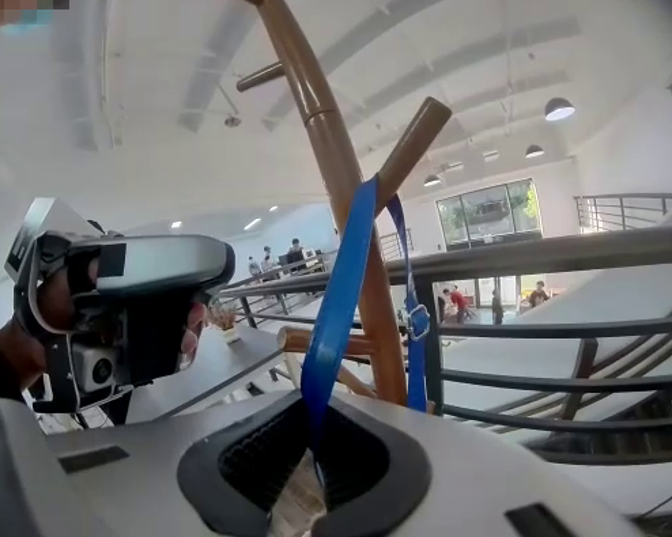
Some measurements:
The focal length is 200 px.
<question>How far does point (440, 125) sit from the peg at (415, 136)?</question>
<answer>Around 0.018 m.</answer>
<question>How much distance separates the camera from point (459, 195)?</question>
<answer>Around 5.430 m.</answer>
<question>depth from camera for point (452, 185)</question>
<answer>Around 5.329 m.</answer>
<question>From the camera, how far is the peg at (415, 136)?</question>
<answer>Around 0.120 m.</answer>
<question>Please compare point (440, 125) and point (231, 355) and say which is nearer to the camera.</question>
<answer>Point (440, 125).</answer>
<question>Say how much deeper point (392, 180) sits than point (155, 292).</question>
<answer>Around 0.043 m.</answer>
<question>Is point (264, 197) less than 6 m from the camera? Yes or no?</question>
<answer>Yes.</answer>
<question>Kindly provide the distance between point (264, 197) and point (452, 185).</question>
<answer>Around 4.953 m.</answer>
